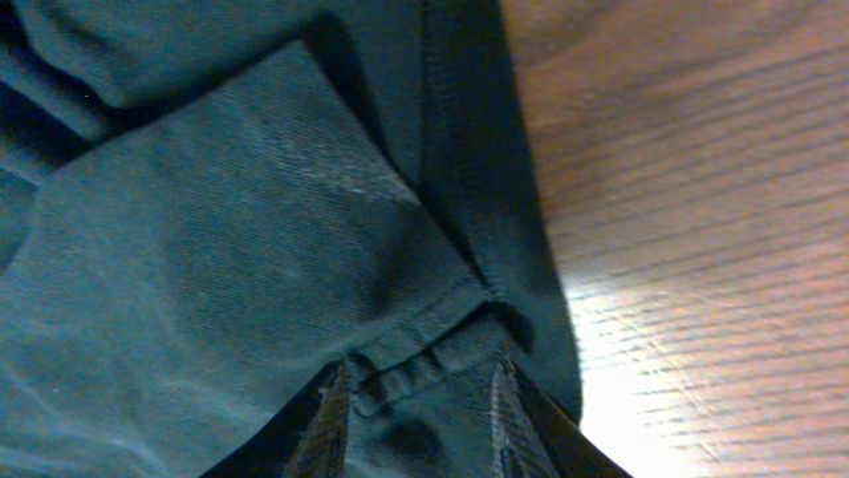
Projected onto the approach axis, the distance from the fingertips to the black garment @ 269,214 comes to 0.034 meters.
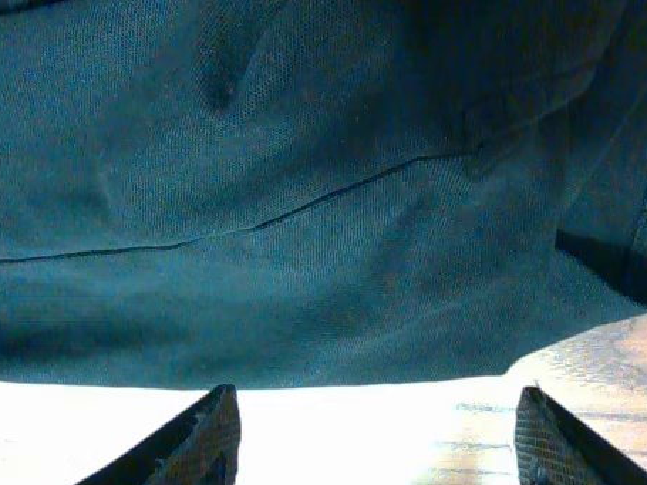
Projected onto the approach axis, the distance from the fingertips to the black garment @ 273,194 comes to 0.066 meters.
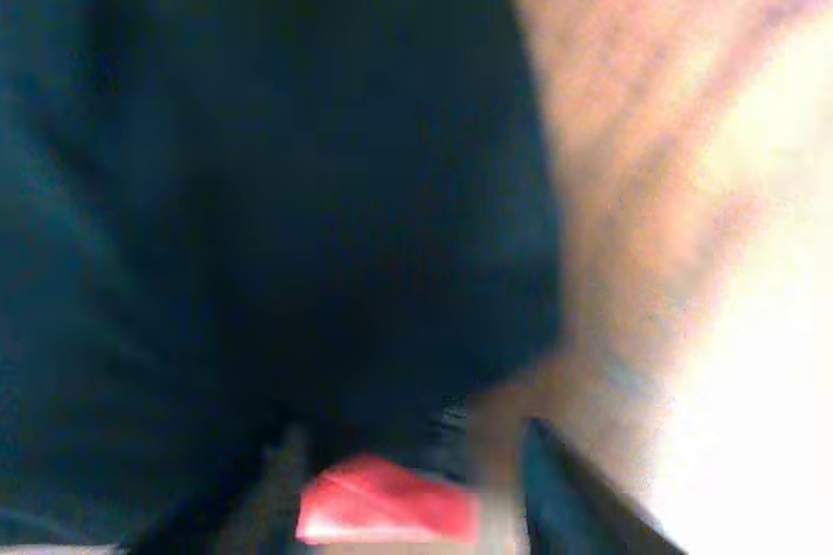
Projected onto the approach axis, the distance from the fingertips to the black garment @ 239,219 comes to 0.041 meters.
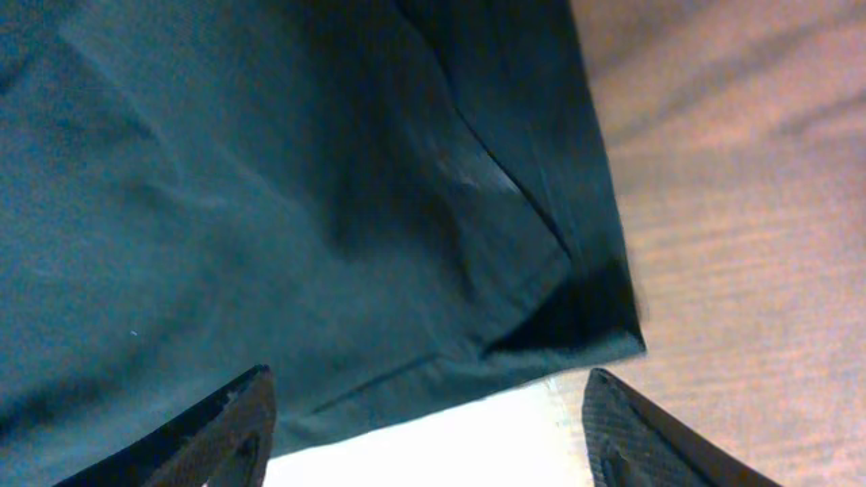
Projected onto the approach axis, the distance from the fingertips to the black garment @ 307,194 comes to 0.058 meters.
